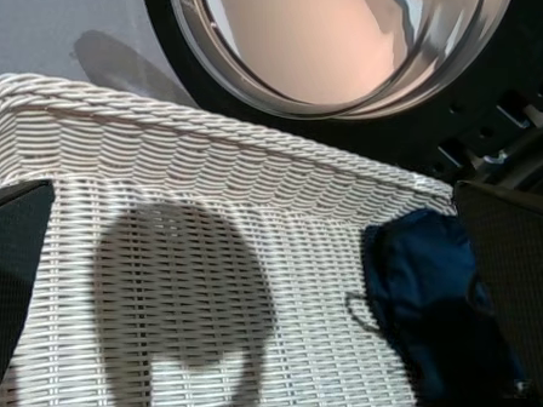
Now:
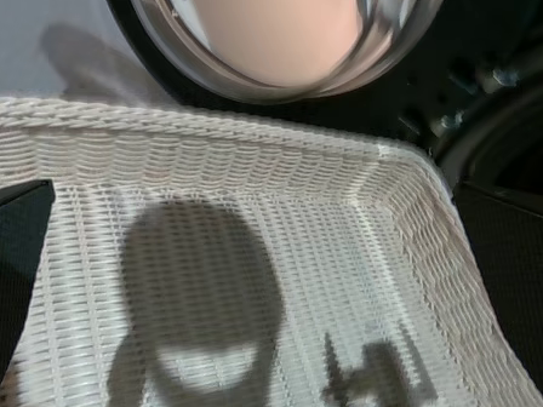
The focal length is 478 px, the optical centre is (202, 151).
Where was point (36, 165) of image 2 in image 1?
[58, 151]
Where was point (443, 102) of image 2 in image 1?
[487, 135]
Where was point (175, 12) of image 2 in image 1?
[213, 22]
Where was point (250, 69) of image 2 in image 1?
[286, 83]
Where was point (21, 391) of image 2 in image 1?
[17, 390]
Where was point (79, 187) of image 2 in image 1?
[100, 180]
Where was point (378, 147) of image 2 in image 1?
[414, 175]
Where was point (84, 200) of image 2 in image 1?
[103, 195]
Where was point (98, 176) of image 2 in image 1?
[121, 171]
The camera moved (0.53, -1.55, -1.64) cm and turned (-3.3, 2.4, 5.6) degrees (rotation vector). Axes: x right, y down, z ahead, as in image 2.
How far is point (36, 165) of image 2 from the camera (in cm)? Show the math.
In image 1: (58, 151)
Lens distortion: small
Without the rotation = (58, 151) rotated by (3.3, -2.4, -5.6) degrees = (35, 139)
Shift in y = 139 − 165 = -26 px
Pixels from centre = 139 − 151 = -12 px
Depth = (focal length × move down − pixels from centre × move ahead) ÷ shift = (478 × (-1.55) − (-12) × (-1.64)) ÷ (-26) = (-740.9 − 19.68) ÷ (-26) = -760.58 ÷ (-26) = 29.3 cm
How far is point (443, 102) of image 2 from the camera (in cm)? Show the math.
In image 1: (487, 135)
Lens distortion: small
Without the rotation = (487, 135) rotated by (3.3, -2.4, -5.6) degrees = (458, 82)
Shift in y = 82 − 102 = -20 px
Pixels from centre = 82 − 151 = -69 px
Depth = (focal length × move down − pixels from centre × move ahead) ÷ shift = (478 × (-1.55) − (-69) × (-1.64)) ÷ (-20) = (-740.9 − 113.16) ÷ (-20) = -854.06 ÷ (-20) = 42.7 cm
